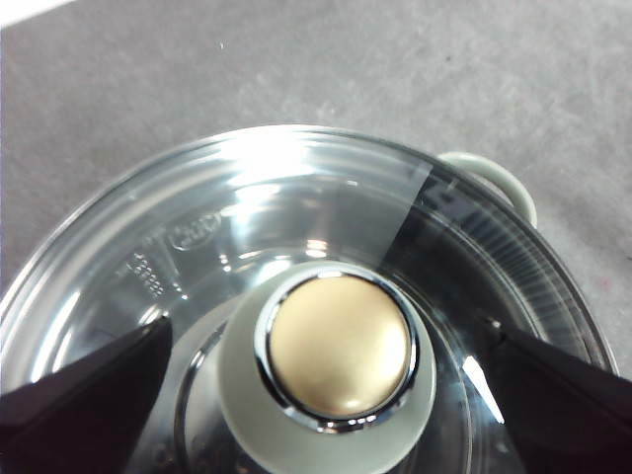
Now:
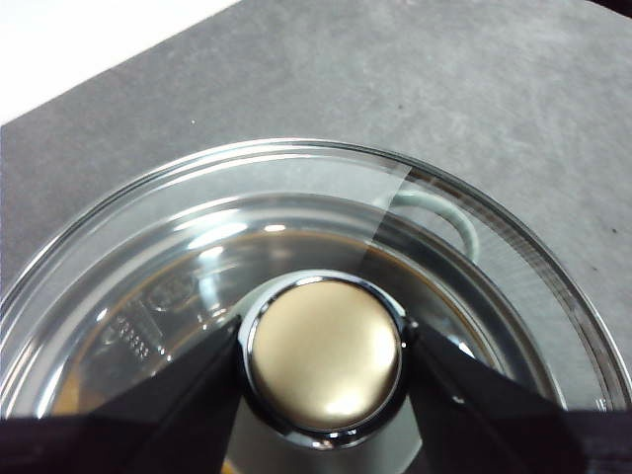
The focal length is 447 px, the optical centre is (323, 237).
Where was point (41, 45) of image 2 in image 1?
out of view
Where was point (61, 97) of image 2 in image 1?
[81, 0]
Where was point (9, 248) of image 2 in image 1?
[15, 159]
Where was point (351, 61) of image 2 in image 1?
[399, 0]
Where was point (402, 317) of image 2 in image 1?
moved
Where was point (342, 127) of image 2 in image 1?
[382, 73]
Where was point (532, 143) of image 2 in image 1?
[584, 117]
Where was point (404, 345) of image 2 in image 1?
moved
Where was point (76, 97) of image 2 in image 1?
[97, 2]
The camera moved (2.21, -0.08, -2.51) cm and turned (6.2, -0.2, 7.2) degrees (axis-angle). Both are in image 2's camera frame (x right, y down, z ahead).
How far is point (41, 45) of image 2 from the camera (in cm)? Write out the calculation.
In image 1: out of view, so can't triangulate
Estimated depth ≈ 45.3 cm
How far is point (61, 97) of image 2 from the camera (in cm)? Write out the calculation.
In image 1: (81, 0)
Lens distortion: small
Without the rotation = (81, 0) rotated by (-6.2, 0.2, -7.2) degrees = (70, 89)
Parallax in x = 70 − 61 = 9 px, too small to triangulate
Estimated depth ≈ 49.6 cm
